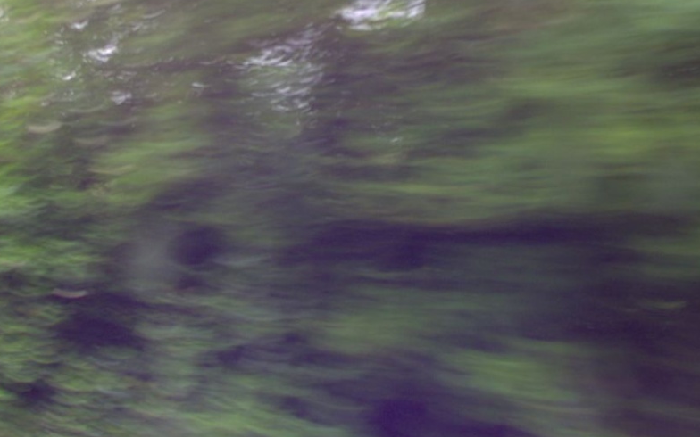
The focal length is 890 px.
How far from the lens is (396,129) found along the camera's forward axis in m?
3.28

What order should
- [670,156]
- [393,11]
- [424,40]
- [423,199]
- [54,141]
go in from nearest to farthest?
[670,156] < [393,11] < [424,40] < [423,199] < [54,141]

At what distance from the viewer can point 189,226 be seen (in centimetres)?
445

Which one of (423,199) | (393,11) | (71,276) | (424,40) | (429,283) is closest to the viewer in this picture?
(393,11)

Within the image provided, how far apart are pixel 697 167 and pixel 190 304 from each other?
10.6ft

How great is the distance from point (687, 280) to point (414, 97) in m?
1.13

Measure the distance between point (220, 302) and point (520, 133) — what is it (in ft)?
9.12

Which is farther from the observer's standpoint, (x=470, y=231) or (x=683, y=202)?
(x=470, y=231)

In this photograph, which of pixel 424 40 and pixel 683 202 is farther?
pixel 424 40

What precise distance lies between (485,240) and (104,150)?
299 cm

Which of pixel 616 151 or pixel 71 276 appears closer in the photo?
pixel 616 151

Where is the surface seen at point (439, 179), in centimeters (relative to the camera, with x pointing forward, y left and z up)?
(317, -30, 13)

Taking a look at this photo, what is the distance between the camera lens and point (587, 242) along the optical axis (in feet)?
10.1

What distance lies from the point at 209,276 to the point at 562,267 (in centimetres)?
243

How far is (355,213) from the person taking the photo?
3797mm

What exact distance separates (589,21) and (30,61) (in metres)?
3.88

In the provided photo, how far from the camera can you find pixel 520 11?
2676 millimetres

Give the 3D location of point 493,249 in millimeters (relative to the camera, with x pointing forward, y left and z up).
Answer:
(3231, -492, -105)

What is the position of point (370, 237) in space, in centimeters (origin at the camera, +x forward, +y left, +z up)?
(371, -8, -8)

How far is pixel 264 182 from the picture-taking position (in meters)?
3.57

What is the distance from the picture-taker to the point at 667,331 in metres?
3.53

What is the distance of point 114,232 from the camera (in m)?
4.74

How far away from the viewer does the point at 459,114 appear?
3161 mm
